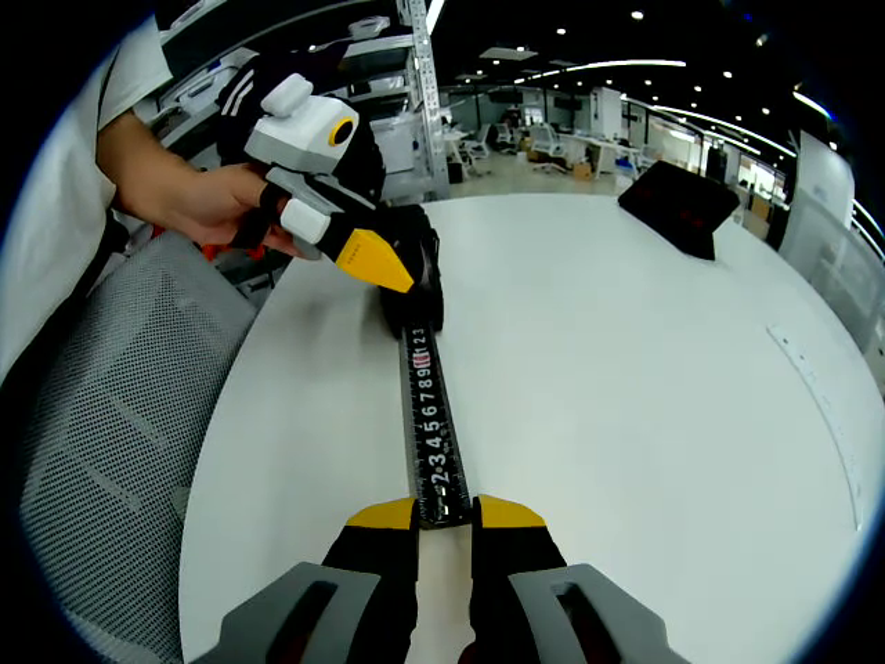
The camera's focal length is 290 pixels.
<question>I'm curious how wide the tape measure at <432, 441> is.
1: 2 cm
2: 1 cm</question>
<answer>1</answer>
